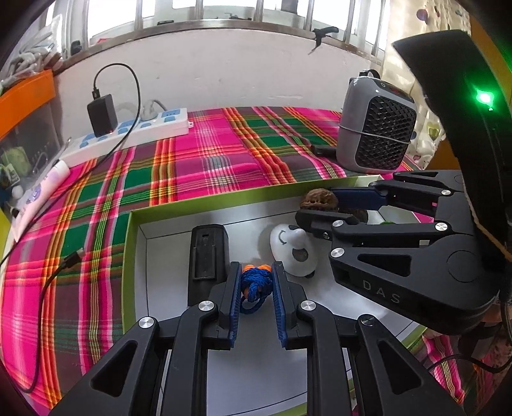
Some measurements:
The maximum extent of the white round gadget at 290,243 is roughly 4.2 centimetres.
